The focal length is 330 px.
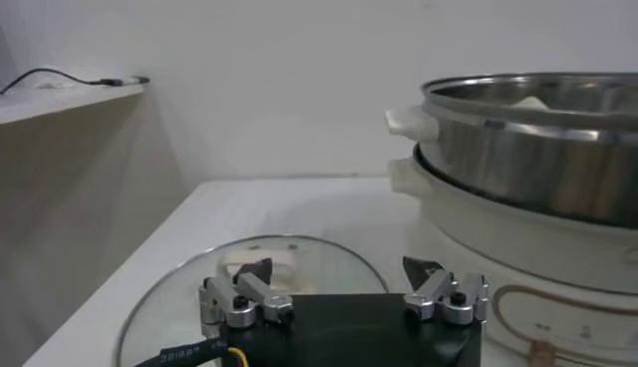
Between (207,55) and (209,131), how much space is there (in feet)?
0.49

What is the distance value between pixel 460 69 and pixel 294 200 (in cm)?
39.9

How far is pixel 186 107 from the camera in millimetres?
672

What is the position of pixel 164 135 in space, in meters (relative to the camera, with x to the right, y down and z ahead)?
(-0.336, -0.110, 0.697)

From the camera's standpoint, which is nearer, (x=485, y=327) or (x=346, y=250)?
(x=485, y=327)

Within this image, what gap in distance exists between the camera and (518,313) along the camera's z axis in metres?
0.27

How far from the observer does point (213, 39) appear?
2.032ft

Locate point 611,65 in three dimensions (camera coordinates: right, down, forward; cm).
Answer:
(53.1, -22.2, 59.6)

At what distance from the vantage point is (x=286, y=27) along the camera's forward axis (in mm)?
605

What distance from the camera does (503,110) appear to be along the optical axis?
0.757ft

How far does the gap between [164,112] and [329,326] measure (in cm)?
66.0

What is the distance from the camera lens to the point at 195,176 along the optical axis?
0.73 meters

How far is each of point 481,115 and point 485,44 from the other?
1.462 ft

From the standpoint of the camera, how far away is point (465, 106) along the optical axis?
0.843 feet

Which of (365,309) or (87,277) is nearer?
(365,309)

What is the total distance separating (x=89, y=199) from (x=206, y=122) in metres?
0.36

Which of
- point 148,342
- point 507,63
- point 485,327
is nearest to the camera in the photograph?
point 485,327

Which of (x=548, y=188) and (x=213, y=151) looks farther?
(x=213, y=151)

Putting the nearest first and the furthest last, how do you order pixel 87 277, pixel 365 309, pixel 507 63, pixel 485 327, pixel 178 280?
pixel 365 309 → pixel 485 327 → pixel 178 280 → pixel 507 63 → pixel 87 277

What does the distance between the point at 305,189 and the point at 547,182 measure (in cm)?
47.0

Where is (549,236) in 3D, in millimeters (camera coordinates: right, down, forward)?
(168, 37, 239)

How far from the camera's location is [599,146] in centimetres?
20.2

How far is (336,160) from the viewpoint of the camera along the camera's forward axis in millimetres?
701
